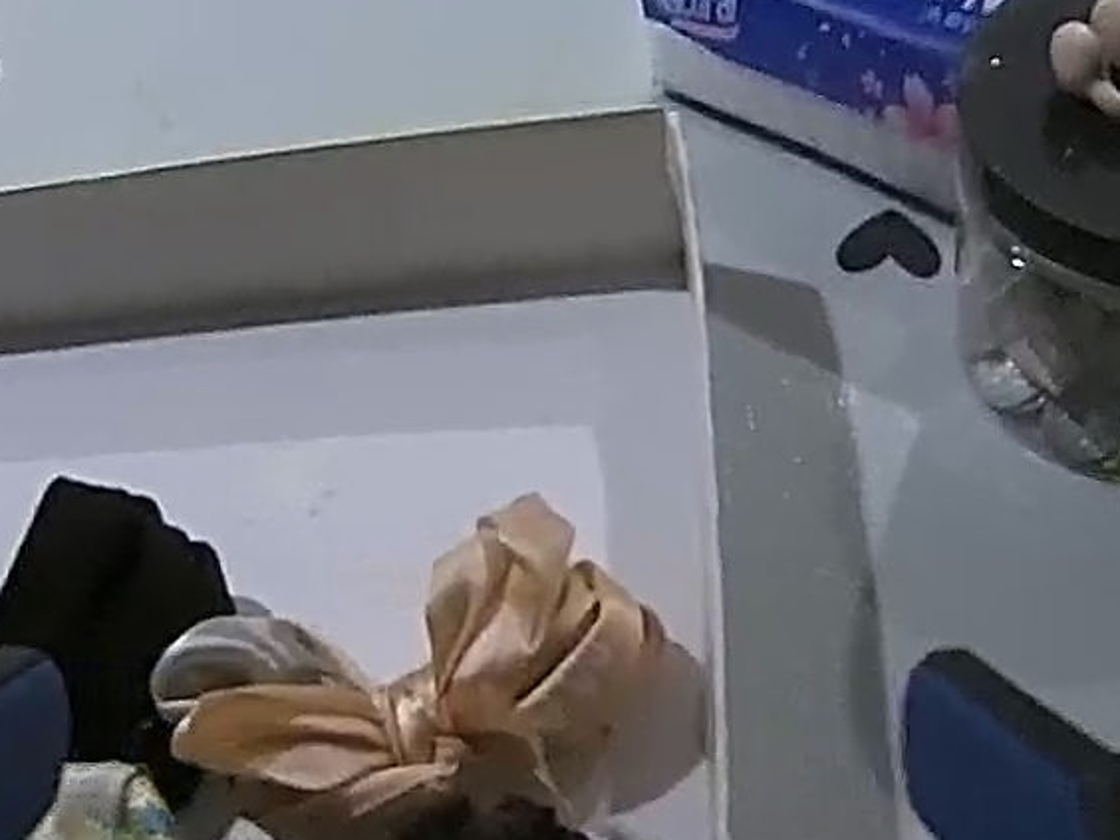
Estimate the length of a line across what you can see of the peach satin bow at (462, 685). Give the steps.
Physical size ≈ 8.8 cm
Opposite edges: (235, 777), (651, 609)
Apparent size = √((651 − 235)² + (777 − 609)²) = 449 px
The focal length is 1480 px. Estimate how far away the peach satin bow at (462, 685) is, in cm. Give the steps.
Distance = focal length × physical size ÷ apparent size = 1480 × 8.8 ÷ 449 = 29.0 cm
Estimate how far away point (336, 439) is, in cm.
37.2
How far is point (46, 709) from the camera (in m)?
0.122
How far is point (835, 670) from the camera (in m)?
0.299
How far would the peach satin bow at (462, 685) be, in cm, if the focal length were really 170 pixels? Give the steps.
Distance = focal length × physical size ÷ apparent size = 170 × 8.8 ÷ 449 = 3.3 cm
